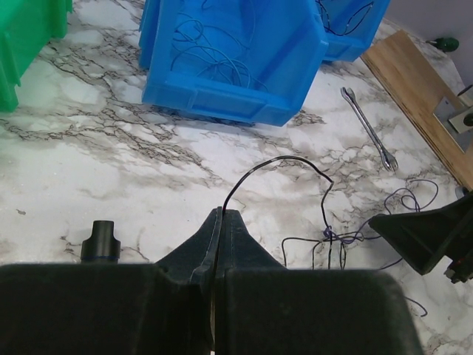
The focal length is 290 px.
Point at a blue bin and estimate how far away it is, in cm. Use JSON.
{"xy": [240, 61], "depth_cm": 36.0}
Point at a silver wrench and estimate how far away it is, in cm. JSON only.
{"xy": [388, 159], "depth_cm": 44.1}
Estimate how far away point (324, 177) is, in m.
0.361
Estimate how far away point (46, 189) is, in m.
0.215
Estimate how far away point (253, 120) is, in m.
0.303
